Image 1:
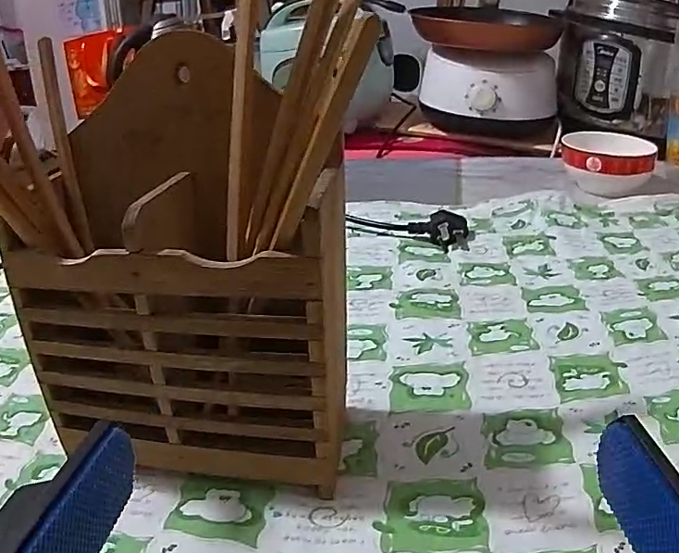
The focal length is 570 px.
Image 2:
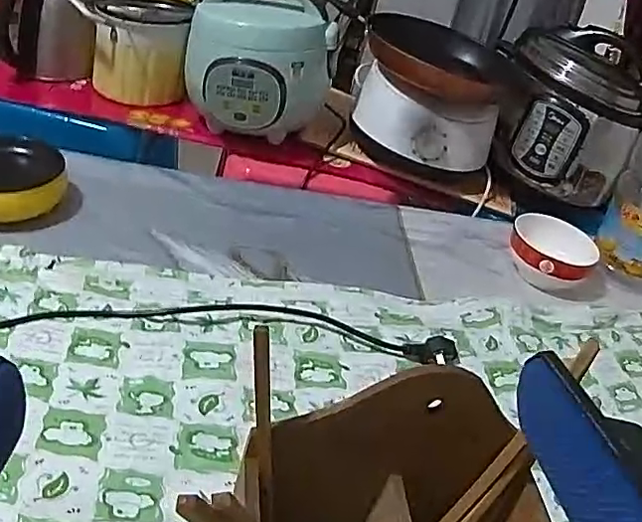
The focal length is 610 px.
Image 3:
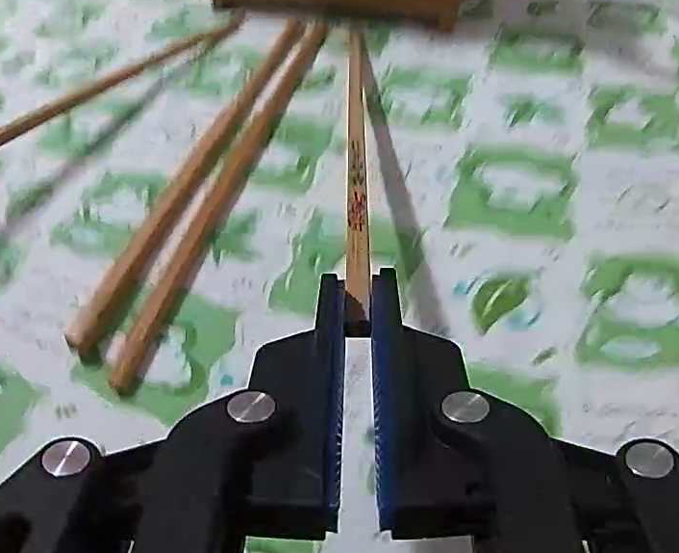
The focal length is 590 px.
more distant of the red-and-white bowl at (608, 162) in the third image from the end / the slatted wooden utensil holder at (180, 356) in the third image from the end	The red-and-white bowl.
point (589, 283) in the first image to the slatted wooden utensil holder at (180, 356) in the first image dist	12.4 inches.
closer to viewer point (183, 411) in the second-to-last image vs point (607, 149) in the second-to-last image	Point (183, 411) in the second-to-last image.
